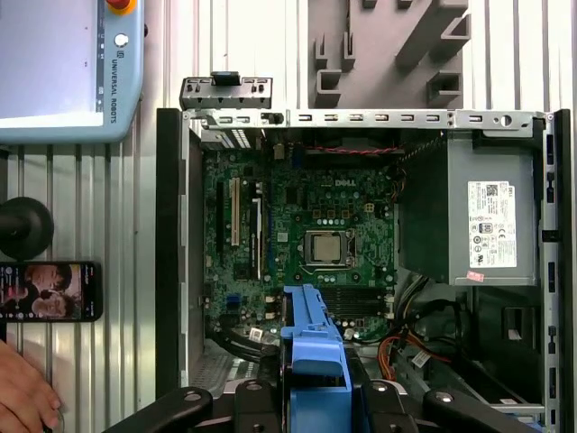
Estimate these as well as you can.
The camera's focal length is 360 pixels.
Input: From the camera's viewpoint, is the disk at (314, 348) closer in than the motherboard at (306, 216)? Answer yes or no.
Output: Yes
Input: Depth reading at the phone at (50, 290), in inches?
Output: 18.1 inches
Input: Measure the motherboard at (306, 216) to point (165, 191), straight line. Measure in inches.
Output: 7.9 inches
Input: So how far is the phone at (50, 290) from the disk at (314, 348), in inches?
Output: 18.4 inches
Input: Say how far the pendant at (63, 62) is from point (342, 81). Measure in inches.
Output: 14.0 inches
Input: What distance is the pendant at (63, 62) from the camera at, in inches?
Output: 17.5 inches
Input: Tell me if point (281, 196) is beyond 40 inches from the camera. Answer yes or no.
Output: No
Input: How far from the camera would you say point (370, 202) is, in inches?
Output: 18.0 inches
